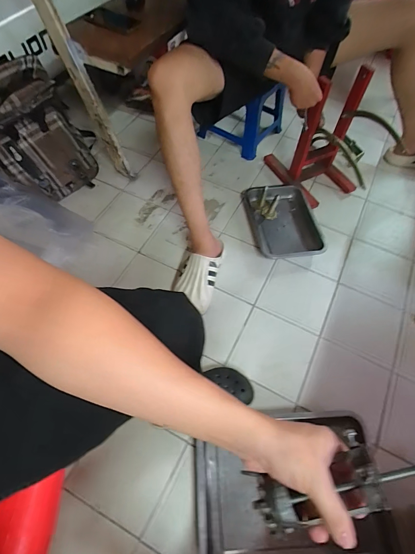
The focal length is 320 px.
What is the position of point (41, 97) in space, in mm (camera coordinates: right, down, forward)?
(-435, -469, 837)

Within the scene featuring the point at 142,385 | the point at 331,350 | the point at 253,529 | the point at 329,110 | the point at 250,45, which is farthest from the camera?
the point at 329,110

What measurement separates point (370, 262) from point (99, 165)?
983 mm

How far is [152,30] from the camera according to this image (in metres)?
0.817

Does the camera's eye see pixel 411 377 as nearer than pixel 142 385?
No

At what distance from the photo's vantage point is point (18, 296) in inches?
9.19

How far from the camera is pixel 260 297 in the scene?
0.911m

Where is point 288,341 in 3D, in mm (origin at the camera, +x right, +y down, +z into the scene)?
(218, 174, 866)

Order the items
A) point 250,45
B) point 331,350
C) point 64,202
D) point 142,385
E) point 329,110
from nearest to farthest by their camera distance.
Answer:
point 142,385, point 250,45, point 331,350, point 64,202, point 329,110

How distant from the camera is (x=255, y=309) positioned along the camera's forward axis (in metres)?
0.903

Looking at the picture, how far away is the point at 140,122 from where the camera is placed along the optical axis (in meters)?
1.266

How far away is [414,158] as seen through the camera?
3.705ft

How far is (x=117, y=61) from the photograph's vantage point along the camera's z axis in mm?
811

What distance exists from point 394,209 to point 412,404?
0.618 metres

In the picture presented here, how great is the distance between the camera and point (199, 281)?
843mm

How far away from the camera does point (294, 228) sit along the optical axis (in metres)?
1.056

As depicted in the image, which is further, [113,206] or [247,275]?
[113,206]

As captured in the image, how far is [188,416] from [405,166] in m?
1.263

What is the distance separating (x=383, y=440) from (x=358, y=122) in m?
1.099

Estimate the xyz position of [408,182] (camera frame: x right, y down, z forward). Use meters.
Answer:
(0.714, -0.337, 1.136)

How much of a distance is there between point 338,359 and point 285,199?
0.542 m

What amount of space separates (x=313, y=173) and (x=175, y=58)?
61.3 cm

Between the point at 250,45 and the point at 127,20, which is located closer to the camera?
the point at 250,45
